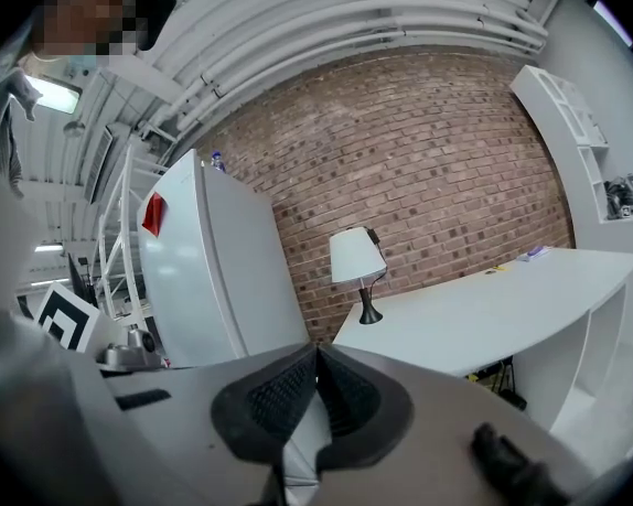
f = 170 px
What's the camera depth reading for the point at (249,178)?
112.6 centimetres.

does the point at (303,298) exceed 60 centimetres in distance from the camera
Yep.

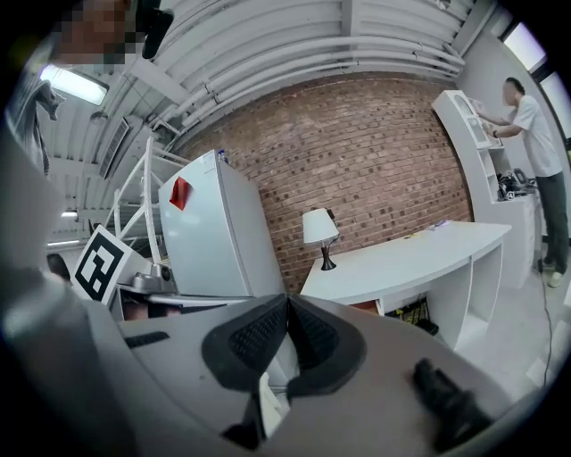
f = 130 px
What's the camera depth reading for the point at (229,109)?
123.6 centimetres.

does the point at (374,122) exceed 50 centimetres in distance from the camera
Yep.

